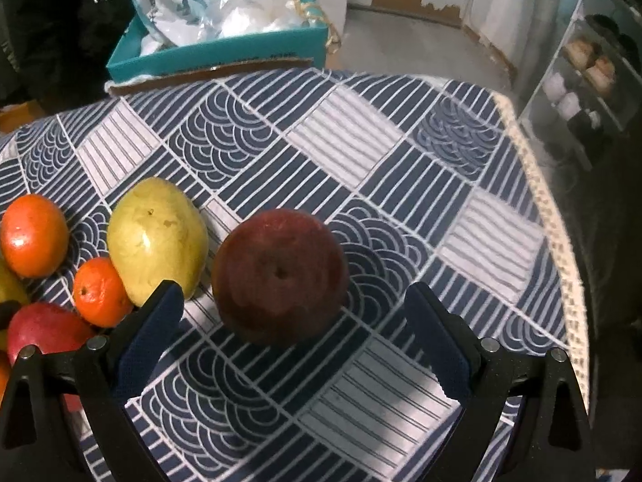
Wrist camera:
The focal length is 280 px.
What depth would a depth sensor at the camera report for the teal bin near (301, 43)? 36.3cm
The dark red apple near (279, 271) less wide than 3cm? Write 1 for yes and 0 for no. 0
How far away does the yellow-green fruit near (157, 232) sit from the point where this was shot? 13.2cm
